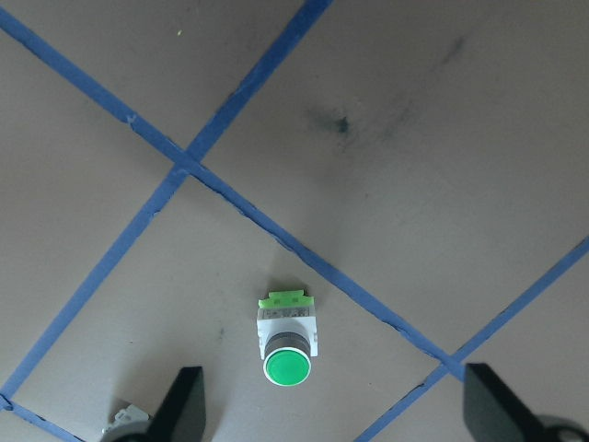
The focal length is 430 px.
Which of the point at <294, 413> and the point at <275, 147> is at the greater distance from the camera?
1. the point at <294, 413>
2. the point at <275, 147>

1

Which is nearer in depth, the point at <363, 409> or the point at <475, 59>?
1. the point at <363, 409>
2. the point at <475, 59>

2

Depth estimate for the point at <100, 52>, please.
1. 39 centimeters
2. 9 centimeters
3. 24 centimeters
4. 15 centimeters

3

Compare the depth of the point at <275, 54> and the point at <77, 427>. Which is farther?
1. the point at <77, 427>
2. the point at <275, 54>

1

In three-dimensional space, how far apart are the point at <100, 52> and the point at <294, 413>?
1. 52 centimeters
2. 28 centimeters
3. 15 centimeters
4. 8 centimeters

2

